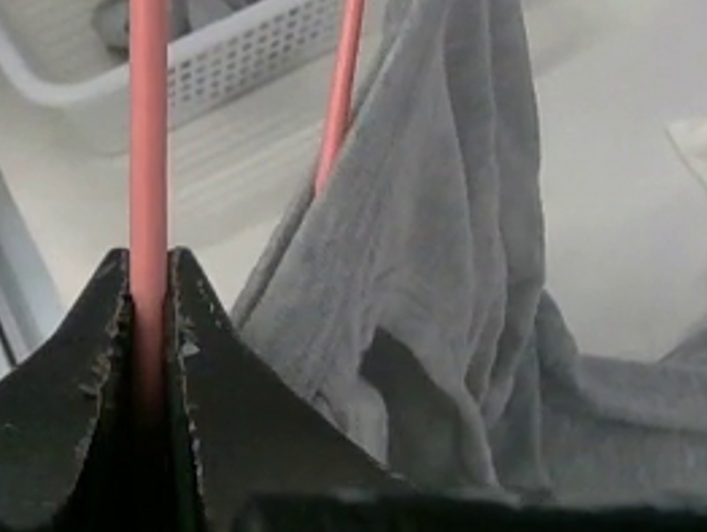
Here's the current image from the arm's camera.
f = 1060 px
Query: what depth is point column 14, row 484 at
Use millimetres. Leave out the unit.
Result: 75
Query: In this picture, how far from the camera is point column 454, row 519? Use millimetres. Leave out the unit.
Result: 36
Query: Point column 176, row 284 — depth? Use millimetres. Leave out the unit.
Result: 133
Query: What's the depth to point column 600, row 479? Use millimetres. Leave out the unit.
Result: 505
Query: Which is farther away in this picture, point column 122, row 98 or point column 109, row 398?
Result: point column 122, row 98
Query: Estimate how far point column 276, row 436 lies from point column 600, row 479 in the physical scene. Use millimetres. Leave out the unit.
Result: 437
